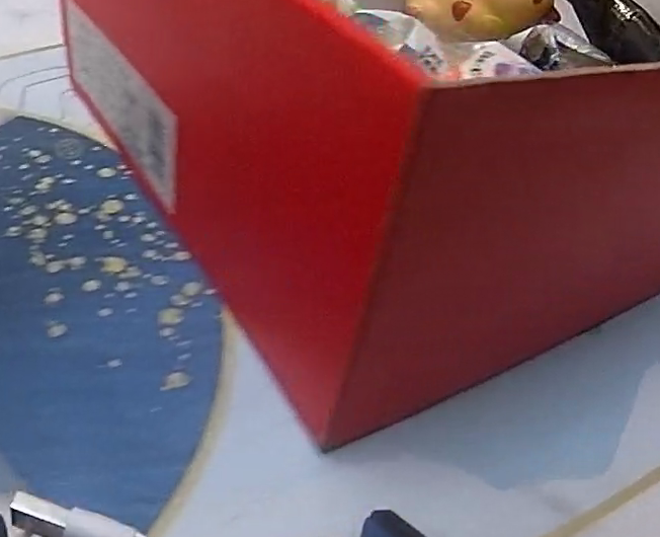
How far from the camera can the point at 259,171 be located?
179 millimetres

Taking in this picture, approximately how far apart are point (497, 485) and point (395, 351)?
0.180 ft

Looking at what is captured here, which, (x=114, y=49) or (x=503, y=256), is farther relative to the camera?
(x=114, y=49)

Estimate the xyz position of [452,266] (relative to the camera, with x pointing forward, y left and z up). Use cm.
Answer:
(16.0, -2.6, 0.1)

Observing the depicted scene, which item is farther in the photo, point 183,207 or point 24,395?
point 183,207

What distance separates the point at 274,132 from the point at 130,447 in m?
0.09

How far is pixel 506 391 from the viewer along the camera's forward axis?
0.22 metres

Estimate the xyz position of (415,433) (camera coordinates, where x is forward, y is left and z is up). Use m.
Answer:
(0.204, -0.024, -0.044)

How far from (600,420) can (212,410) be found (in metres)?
0.12

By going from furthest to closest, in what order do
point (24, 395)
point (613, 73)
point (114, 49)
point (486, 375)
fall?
point (114, 49)
point (486, 375)
point (24, 395)
point (613, 73)

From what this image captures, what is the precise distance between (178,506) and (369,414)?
5.3 centimetres

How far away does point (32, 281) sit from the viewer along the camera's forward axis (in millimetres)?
220

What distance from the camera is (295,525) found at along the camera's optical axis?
7.00 inches

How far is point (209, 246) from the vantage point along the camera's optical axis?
0.729ft

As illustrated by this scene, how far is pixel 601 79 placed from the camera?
0.14 meters

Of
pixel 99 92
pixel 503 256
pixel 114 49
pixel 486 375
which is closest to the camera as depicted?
pixel 503 256

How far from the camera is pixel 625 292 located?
0.779 ft

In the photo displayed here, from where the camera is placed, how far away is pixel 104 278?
0.23 meters

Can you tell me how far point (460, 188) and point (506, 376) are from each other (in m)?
0.10

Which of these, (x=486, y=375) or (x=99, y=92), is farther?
(x=99, y=92)

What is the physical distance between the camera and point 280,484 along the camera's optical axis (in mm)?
185

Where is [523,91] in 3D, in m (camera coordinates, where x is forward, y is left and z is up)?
(0.131, -0.036, 0.032)

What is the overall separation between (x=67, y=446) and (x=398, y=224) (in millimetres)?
105
